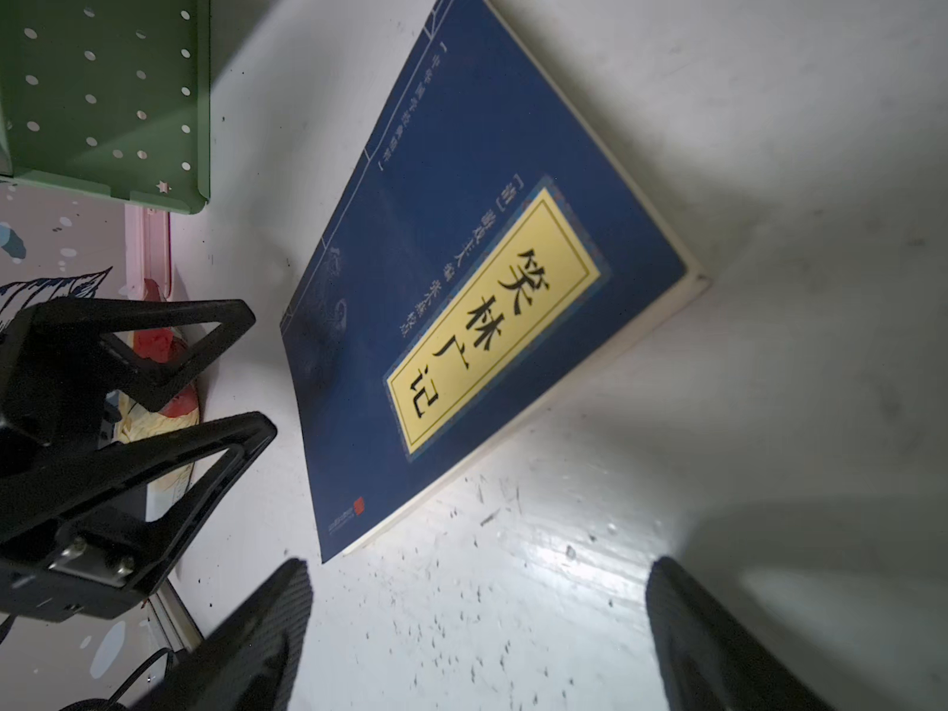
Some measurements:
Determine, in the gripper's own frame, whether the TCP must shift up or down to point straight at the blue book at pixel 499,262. up
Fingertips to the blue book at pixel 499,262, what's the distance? 7.9 cm
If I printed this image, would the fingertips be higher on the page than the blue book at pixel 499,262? no
